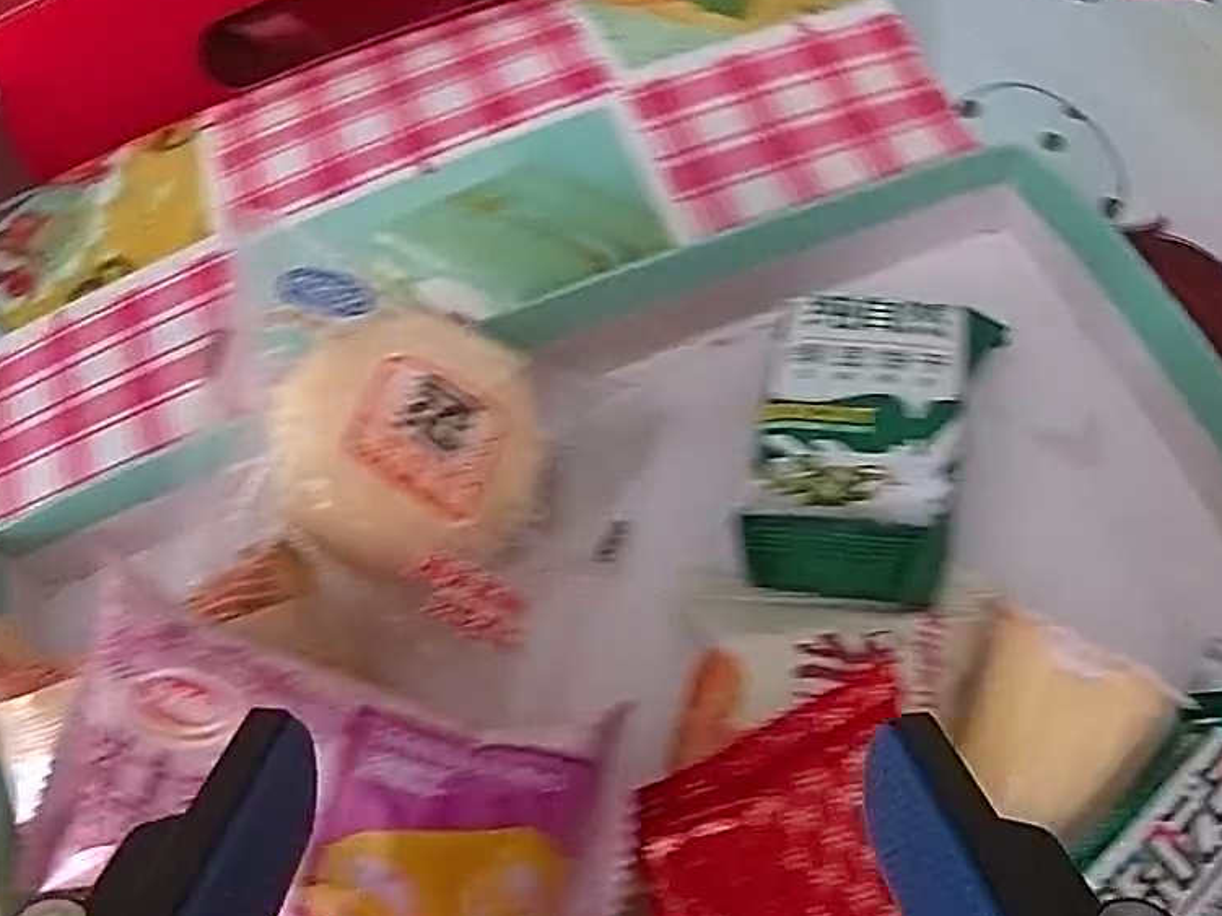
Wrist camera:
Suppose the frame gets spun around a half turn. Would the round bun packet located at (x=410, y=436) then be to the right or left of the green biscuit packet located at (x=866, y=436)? Right.
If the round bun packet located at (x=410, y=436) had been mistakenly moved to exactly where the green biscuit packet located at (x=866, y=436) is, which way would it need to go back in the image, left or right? Left.
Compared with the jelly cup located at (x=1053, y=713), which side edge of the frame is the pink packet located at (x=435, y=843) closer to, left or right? Left.
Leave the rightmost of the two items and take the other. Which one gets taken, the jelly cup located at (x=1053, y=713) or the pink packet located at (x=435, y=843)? The pink packet.
